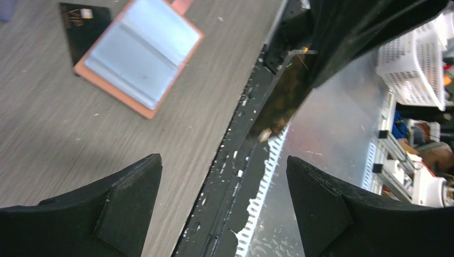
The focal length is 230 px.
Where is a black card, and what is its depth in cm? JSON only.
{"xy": [87, 19], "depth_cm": 27.5}
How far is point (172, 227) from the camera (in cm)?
32.0
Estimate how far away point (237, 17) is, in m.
0.414
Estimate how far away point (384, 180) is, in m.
0.693
